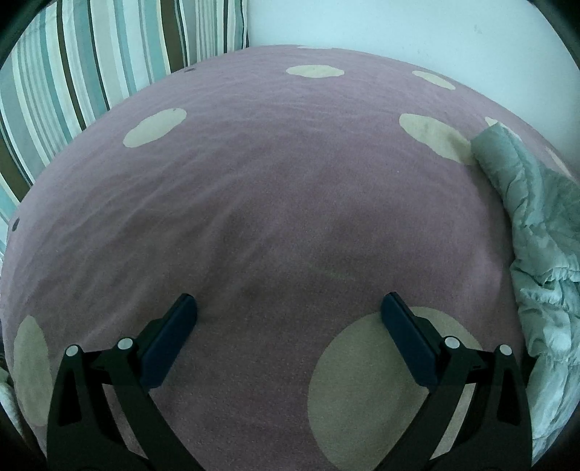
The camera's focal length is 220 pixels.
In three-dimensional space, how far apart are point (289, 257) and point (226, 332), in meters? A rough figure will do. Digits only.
0.05
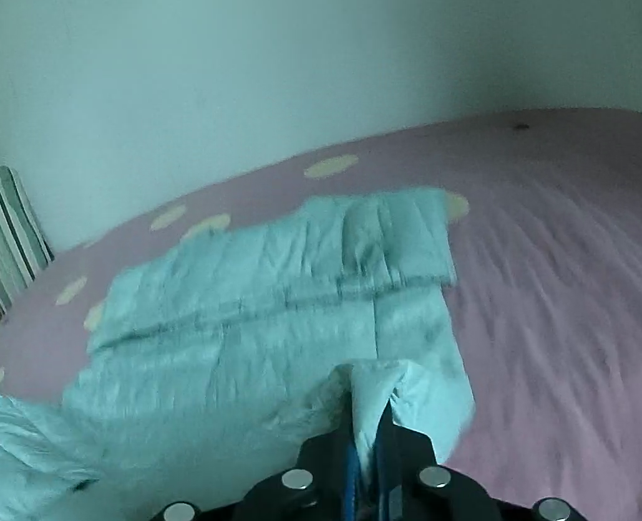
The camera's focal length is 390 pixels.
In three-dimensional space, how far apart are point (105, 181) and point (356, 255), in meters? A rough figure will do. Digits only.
0.93
